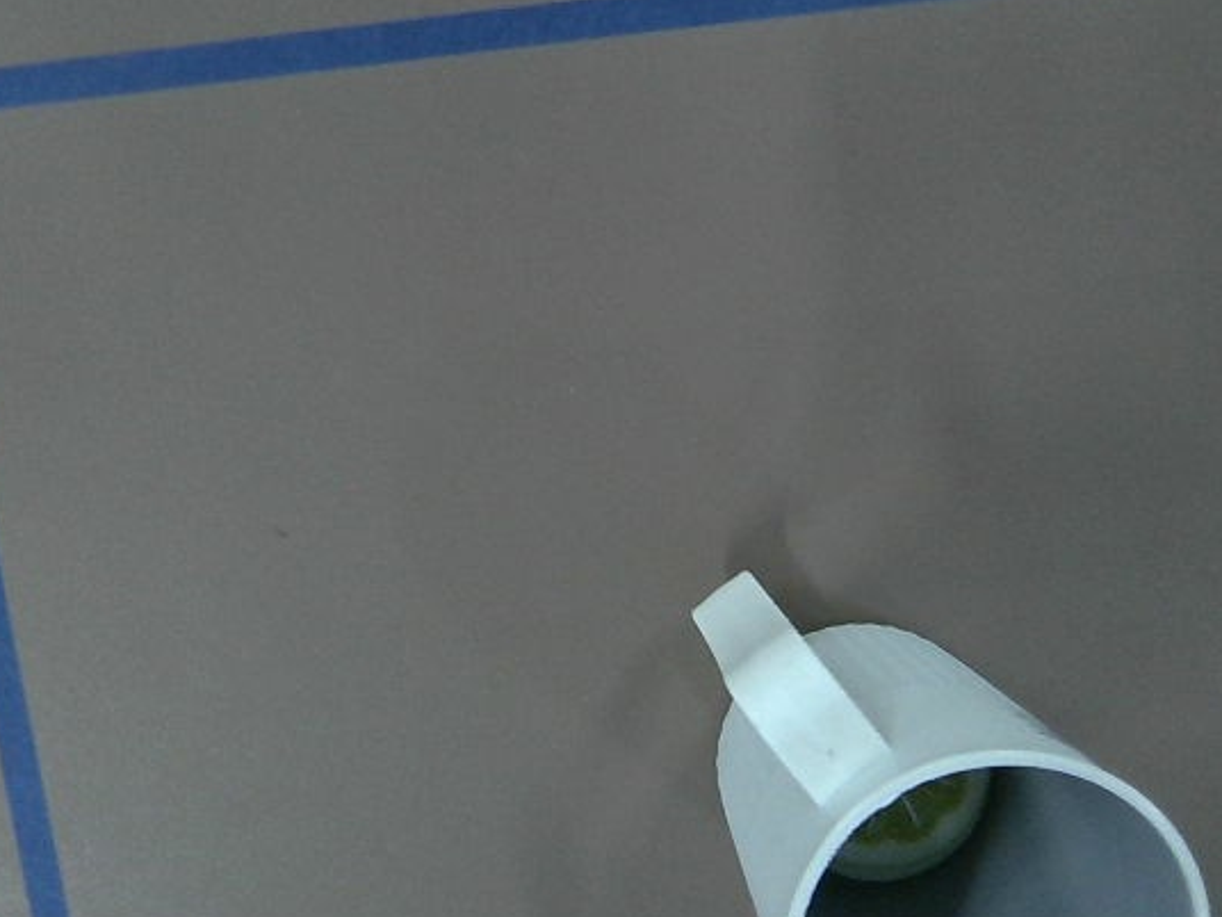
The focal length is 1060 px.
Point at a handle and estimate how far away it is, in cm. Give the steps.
Location: (794, 701)
Opposite edges: (746, 715), (817, 658)
Apparent span = √((817 - 746)² + (715 - 658)²) = 91 px
Actual span ≈ 1.8 cm
Depth = focal length × actual span / apparent span = 1060 × 1.8 / 91 = 21.0 cm
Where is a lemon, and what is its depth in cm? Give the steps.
Location: (931, 820)
Opposite edges: (848, 877), (988, 783)
Apparent span = √((988 - 848)² + (877 - 783)²) = 169 px
Actual span ≈ 4.5 cm
Depth = focal length × actual span / apparent span = 1060 × 4.5 / 169 = 28.2 cm
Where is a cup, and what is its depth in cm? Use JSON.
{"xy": [1072, 899], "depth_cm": 24.6}
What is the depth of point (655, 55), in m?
0.268
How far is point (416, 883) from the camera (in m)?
0.294
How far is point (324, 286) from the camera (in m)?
0.272
